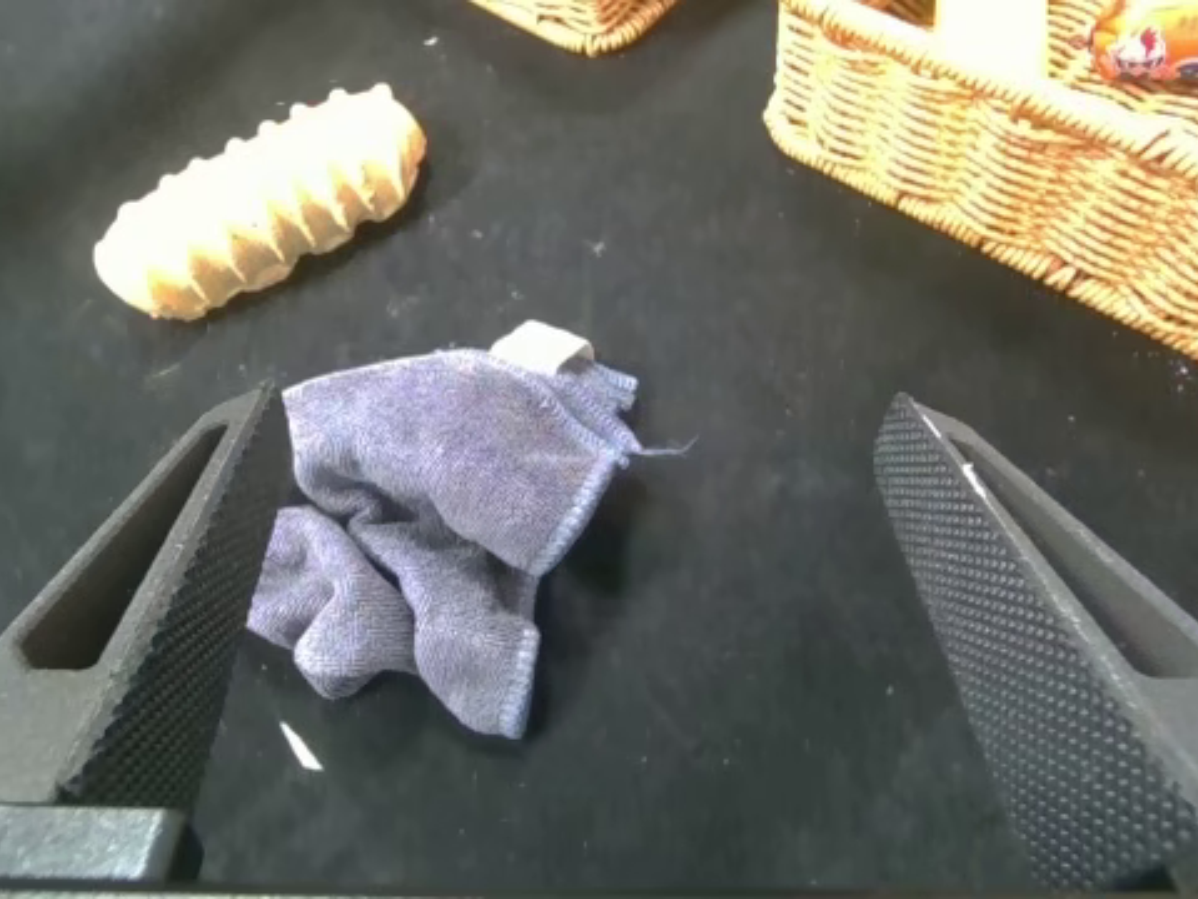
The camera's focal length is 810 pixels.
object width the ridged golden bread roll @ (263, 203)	0.06m.
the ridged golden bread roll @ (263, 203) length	0.14m.
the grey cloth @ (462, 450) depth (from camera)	0.23m.
